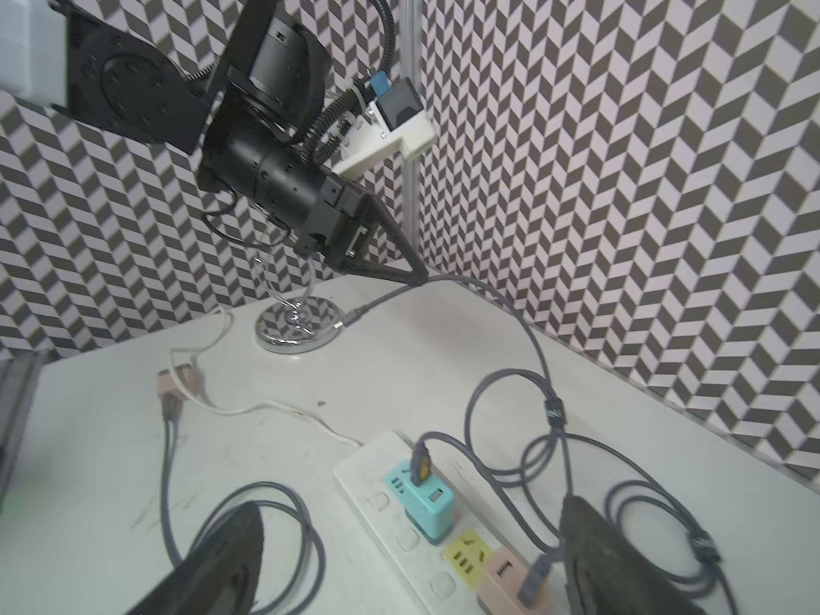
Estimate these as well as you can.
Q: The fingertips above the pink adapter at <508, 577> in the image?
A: yes
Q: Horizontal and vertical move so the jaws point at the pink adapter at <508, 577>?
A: 7.5 centimetres to the right, 15.8 centimetres down
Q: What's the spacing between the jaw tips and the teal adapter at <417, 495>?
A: 20.1 centimetres
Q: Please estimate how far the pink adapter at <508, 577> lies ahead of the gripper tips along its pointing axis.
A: 7.2 centimetres
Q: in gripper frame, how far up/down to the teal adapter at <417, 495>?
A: 15.4 centimetres down
